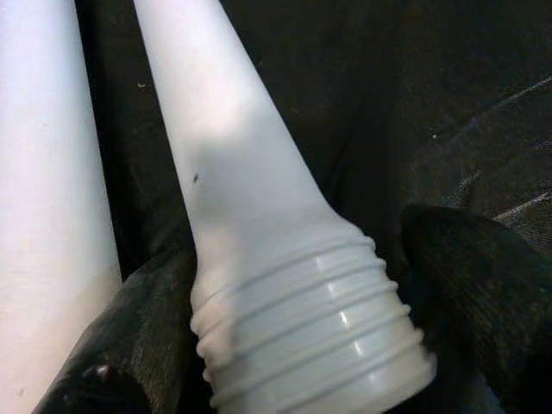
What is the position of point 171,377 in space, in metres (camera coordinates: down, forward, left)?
(0.034, 0.068, 0.020)

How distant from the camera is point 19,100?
0.333 feet

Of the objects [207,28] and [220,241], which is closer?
[220,241]

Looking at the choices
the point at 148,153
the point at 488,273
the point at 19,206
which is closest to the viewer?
the point at 488,273

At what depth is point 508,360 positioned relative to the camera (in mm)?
58

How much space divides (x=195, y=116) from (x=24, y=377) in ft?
0.24

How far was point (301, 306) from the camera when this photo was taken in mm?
66

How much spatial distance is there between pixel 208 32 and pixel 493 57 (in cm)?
9.3

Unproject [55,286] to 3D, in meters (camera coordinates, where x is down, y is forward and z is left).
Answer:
(0.020, 0.081, 0.051)

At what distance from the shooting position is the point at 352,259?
7.2cm

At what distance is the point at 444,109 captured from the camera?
0.372 feet

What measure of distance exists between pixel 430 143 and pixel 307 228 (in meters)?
0.06

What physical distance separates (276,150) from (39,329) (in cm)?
6.9

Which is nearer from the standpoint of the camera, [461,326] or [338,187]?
[461,326]

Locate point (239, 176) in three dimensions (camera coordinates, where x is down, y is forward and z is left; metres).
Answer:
(-0.006, 0.087, 0.009)

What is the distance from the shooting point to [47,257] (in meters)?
0.08

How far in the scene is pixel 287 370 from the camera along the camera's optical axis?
0.06m

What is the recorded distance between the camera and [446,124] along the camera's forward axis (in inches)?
4.41

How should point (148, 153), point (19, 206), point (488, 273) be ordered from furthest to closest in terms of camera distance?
point (148, 153) > point (19, 206) > point (488, 273)

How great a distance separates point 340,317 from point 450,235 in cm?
3.0

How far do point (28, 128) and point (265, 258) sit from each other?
0.262 feet

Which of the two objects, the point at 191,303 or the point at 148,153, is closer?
the point at 191,303

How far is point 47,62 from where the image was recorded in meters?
0.11
